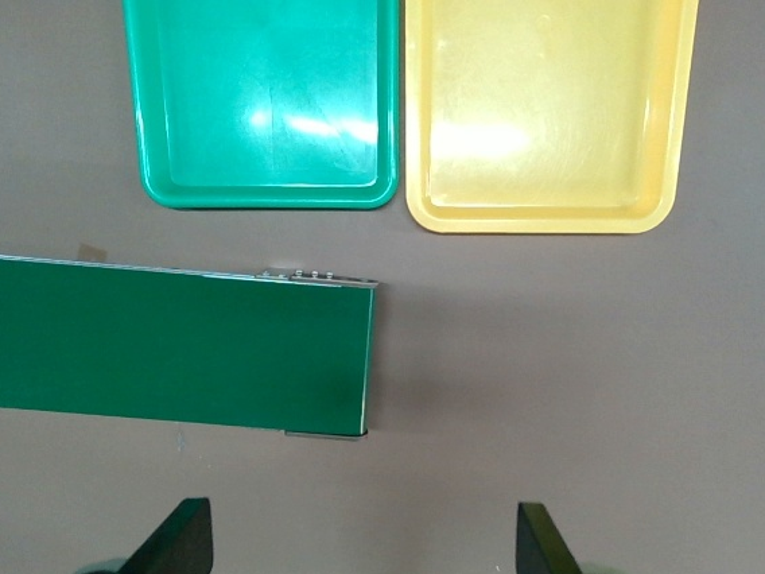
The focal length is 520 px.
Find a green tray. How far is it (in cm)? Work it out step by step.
Pixel: (267, 100)
Endpoints: (134, 104), (397, 104)
Apparent span = 397 - 134 = 263 px
Actual span ≈ 25.2 cm
Depth = focal length · actual span / apparent span = 520 · 25.2 / 263 = 49.8 cm
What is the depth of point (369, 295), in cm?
49.2
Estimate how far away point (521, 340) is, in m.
0.569
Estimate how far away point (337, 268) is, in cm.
55.1
